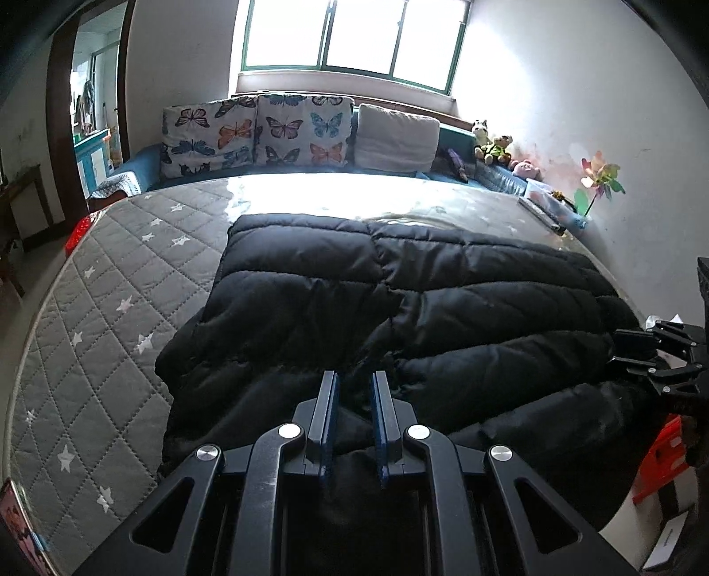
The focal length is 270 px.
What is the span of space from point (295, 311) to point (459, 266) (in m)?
0.123

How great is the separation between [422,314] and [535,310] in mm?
98

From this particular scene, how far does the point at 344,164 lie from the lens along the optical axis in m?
1.756

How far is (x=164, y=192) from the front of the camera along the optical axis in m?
0.435

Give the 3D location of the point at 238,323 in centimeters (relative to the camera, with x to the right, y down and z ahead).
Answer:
(-5.9, 0.8, 13.1)

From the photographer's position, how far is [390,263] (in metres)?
0.181

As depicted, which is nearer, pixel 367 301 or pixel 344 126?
pixel 367 301

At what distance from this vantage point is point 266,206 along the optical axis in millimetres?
421

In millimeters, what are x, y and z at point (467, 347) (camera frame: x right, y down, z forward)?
(71, 25, 159)

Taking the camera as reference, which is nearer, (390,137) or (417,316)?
(417,316)

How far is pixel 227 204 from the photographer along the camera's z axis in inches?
16.06

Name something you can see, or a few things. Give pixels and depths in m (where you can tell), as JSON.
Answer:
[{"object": "pinwheel", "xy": [598, 177]}, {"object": "doorway", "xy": [89, 111]}, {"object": "plain cushion", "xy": [397, 138], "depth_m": 1.722}, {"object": "grey quilted mattress", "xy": [111, 310]}, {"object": "large black puffer jacket", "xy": [399, 310], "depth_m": 0.164}]

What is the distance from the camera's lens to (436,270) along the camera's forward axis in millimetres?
185

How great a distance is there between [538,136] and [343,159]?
5.241 ft

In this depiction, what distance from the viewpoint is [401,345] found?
154mm

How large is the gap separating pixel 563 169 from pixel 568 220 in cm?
54.5

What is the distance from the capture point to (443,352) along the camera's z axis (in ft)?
0.509

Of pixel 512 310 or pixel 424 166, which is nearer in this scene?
pixel 512 310
